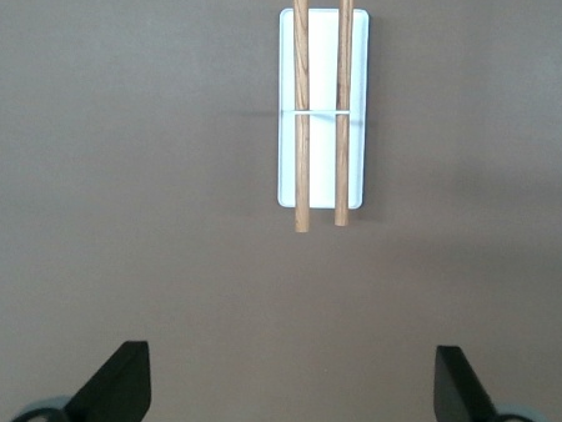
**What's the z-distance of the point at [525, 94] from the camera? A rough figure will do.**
Around 56 centimetres

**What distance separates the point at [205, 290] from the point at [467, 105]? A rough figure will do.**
Around 41 centimetres

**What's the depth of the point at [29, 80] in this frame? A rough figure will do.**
Around 63 centimetres

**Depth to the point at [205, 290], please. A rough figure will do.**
Around 66 centimetres

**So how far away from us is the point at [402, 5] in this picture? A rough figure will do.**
Around 56 centimetres

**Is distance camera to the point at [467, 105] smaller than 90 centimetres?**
Yes

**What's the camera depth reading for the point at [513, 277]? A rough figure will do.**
Around 61 centimetres

